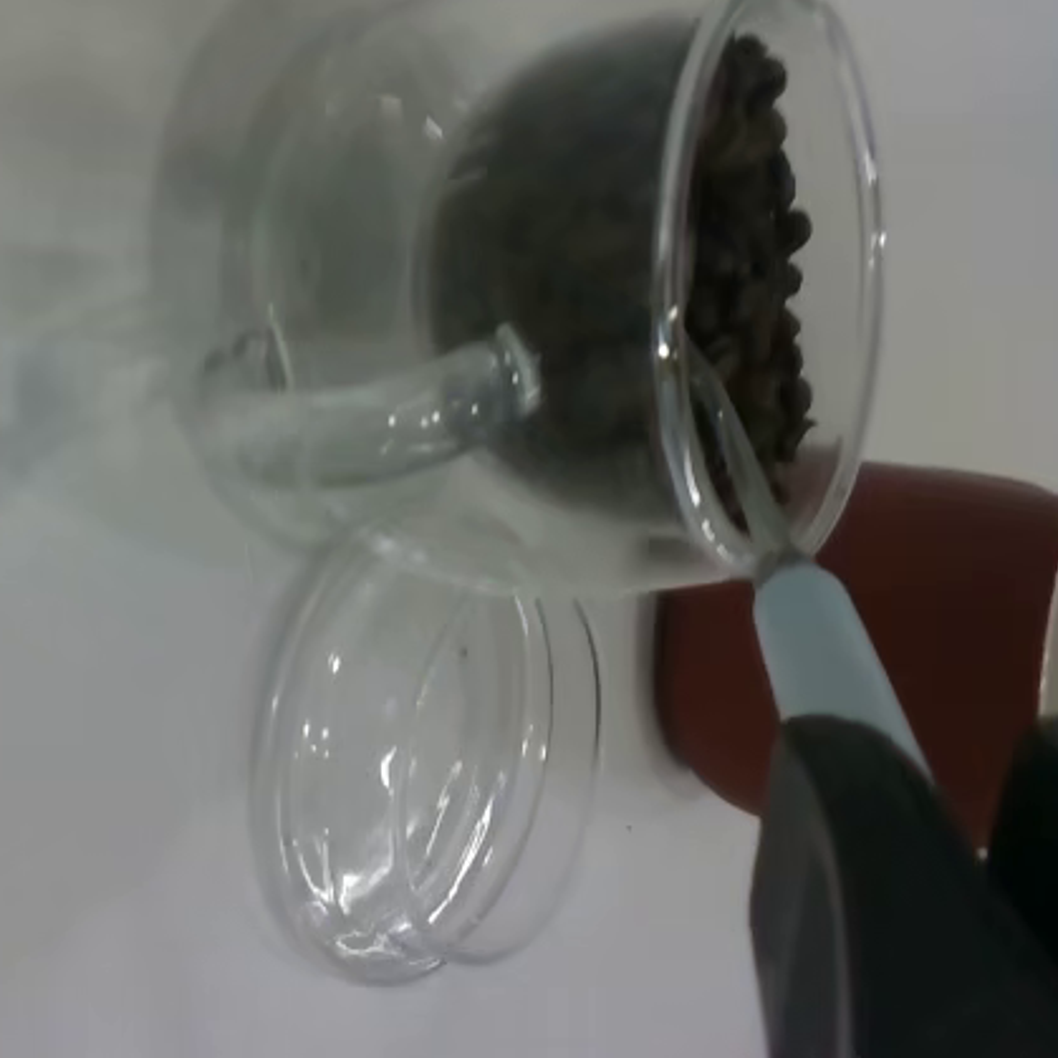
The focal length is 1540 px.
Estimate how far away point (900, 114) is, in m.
0.479
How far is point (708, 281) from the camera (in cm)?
20.9
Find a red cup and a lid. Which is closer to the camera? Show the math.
Red cup: at (978, 576), depth ~ 32.8 cm
Lid: at (422, 771), depth ~ 29.5 cm
Compare the depths: 29.5 < 32.8
Closer: lid
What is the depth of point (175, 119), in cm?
22.9
